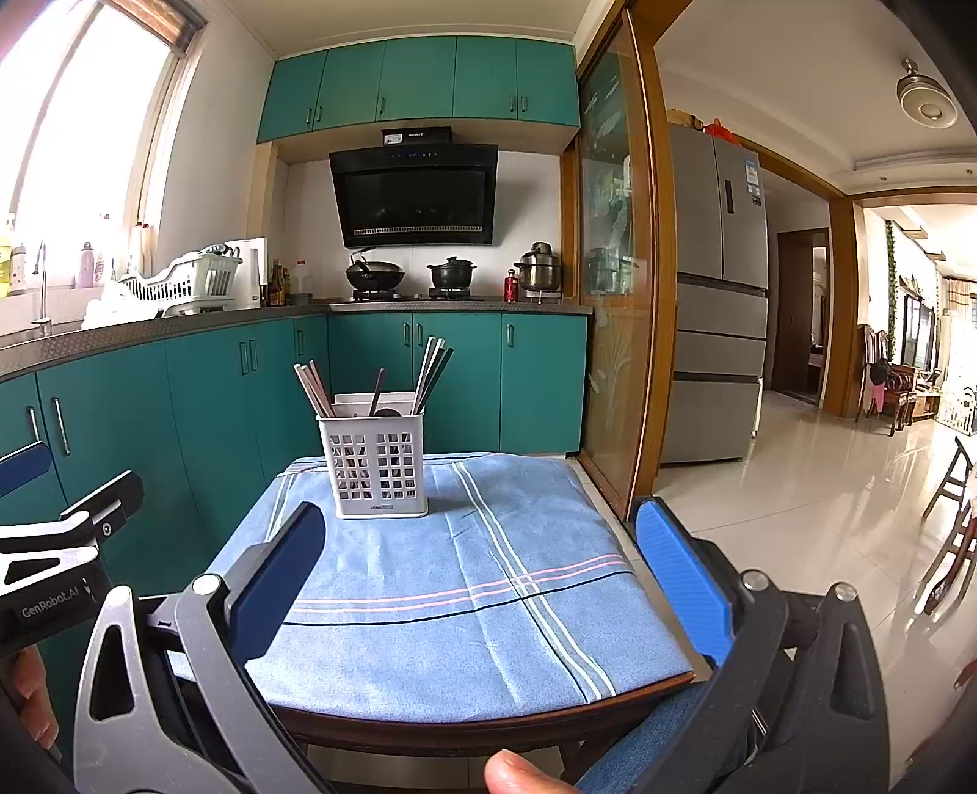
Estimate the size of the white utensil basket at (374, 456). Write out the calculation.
Actual span ≈ 18.4 cm
Opposite edges: (368, 392), (376, 517)
Span in the image = √((376 − 368)² + (517 − 392)²) = 125 px
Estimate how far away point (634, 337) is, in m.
1.316
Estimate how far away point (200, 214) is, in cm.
119.3
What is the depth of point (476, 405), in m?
1.837
